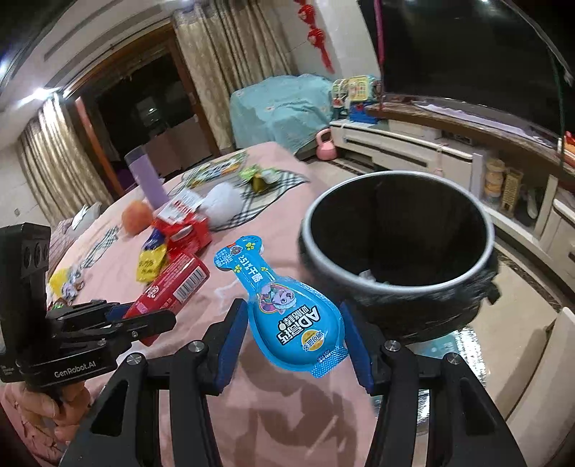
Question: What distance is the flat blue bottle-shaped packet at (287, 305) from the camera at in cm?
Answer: 10.9 centimetres

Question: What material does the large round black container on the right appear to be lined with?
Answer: It appears to be lined with a black plastic bag.

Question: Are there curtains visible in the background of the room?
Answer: Yes, patterned curtains are visible in the background.

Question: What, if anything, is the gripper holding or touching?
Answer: The gripper is holding a flat blue bottle-shaped packet with a colourful printed design.

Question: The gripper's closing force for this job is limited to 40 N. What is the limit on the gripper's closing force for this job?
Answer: The limit is 40 N.

